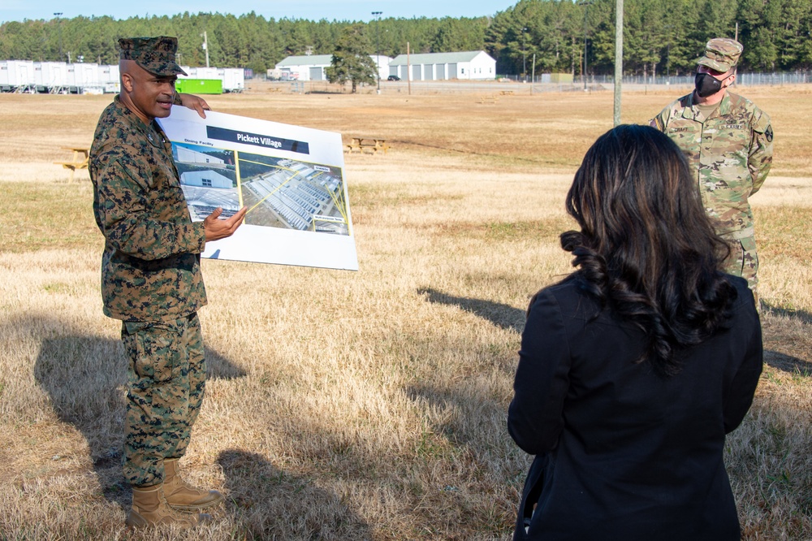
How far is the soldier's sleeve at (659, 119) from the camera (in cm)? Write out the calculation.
Edges: (664, 108), (655, 128)
Actual span ≈ 16.1 cm
Span in pixels = √((664 - 655)² + (128 - 108)²) = 22 px
Focal length ≈ 780 px
Depth = focal length · actual span / span in pixels = 780 · 16.1 / 22 = 570.8 cm
